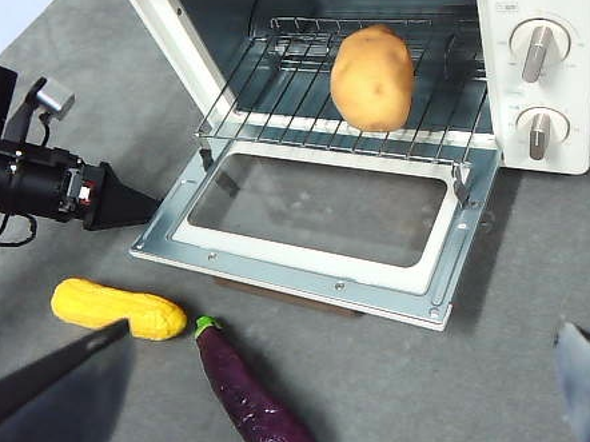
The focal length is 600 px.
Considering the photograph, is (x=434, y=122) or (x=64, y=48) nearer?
(x=434, y=122)

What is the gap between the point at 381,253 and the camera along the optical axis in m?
0.50

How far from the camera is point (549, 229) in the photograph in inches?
18.21

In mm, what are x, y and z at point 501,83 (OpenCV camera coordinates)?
(144, -96, 410)

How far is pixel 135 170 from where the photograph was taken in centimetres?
67.7

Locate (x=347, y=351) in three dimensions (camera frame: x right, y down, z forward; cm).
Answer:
(4.1, 10.1, 46.1)

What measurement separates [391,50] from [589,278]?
0.22 metres

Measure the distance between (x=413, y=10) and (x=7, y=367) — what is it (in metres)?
0.50

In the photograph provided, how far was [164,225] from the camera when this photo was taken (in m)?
0.56

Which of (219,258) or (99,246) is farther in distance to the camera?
(99,246)

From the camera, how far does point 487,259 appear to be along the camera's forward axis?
46.6 centimetres

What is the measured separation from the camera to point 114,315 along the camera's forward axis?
20.43 inches

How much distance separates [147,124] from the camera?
2.355ft

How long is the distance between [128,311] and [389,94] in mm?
277

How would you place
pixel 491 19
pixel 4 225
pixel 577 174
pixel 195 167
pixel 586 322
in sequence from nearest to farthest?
pixel 491 19, pixel 586 322, pixel 577 174, pixel 195 167, pixel 4 225

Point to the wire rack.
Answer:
(310, 86)

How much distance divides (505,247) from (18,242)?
19.54 inches

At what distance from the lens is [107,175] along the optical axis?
56.8 centimetres
